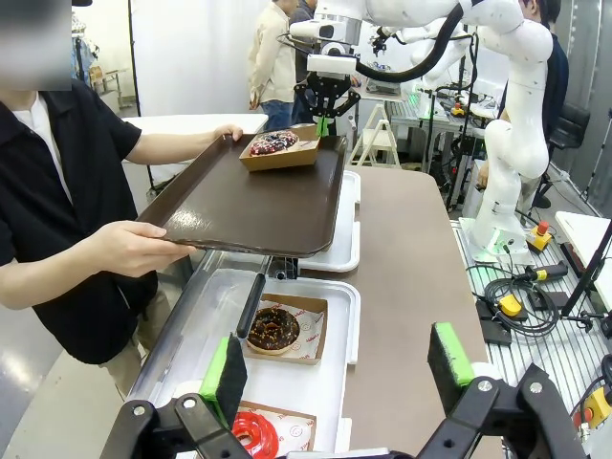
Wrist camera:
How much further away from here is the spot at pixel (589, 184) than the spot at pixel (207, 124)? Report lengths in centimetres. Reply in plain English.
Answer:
Around 107 centimeters, I think.
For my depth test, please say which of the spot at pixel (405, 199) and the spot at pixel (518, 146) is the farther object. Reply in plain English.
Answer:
The more distant is the spot at pixel (405, 199).
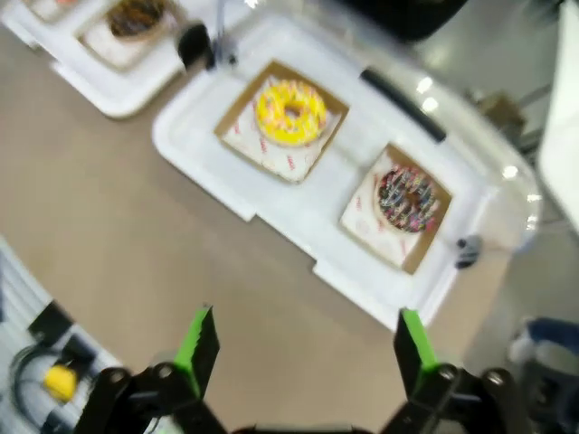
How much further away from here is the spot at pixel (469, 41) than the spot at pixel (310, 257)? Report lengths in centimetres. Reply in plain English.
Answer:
Around 136 centimeters, I think.
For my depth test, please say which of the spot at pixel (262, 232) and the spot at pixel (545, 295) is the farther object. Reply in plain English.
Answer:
The more distant is the spot at pixel (545, 295).
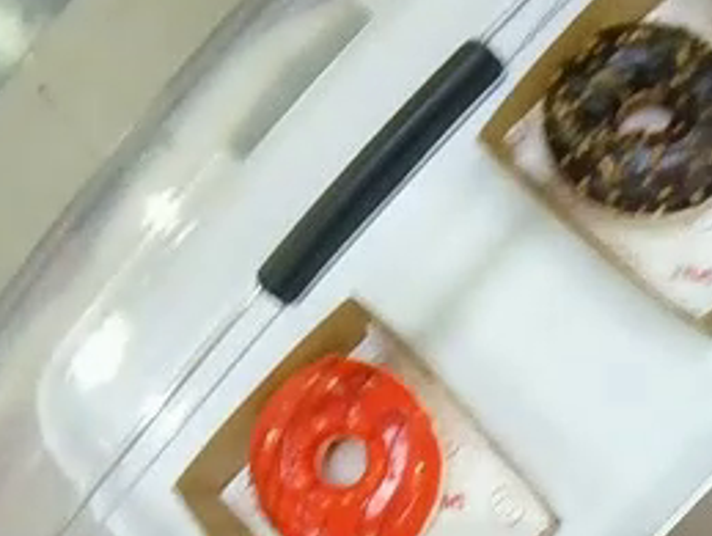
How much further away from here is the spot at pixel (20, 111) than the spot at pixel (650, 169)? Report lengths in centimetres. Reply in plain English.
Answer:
Around 136 centimeters, I think.
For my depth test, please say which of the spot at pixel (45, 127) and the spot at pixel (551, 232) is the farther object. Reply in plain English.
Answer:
The more distant is the spot at pixel (45, 127).
